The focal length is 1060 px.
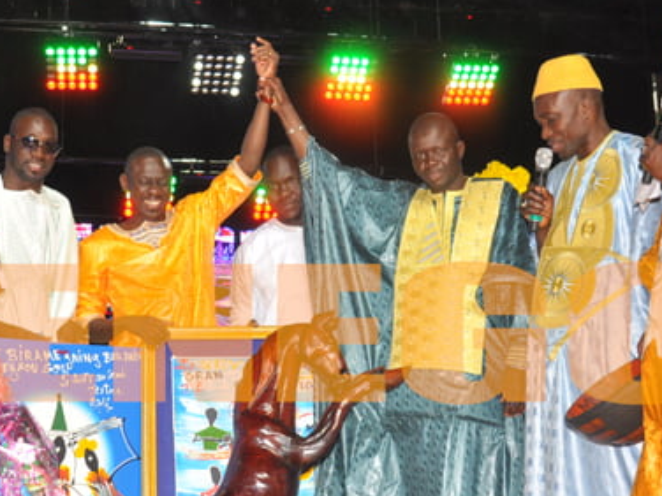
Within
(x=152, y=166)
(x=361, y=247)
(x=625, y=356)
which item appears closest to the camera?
(x=625, y=356)

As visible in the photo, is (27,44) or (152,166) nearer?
(152,166)

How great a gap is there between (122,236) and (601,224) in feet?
8.67

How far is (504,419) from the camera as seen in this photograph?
14.3 ft

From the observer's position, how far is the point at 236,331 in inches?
180

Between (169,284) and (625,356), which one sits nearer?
(625,356)

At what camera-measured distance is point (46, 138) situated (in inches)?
207

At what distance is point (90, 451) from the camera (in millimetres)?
4348

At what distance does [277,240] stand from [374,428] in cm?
199

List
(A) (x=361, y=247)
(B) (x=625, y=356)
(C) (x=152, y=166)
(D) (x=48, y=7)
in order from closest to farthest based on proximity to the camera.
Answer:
(B) (x=625, y=356), (A) (x=361, y=247), (C) (x=152, y=166), (D) (x=48, y=7)

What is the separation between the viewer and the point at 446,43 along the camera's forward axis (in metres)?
10.8

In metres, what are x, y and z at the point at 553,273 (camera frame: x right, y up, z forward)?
(0.87, -0.10, 4.19)

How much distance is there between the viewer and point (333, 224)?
479 centimetres

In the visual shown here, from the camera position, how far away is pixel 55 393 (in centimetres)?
437

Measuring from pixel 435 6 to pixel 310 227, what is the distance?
295 inches

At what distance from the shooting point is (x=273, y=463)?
13.5 feet

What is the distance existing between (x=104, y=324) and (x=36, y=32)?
6.47 meters

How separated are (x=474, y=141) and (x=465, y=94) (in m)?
0.77

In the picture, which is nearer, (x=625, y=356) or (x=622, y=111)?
(x=625, y=356)

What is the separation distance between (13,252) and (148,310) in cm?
74

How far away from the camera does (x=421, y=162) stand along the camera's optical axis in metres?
4.66

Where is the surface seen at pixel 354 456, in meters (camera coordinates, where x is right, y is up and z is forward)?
(0.10, -0.89, 4.52)

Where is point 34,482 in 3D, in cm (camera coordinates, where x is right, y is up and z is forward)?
(-108, -86, 381)
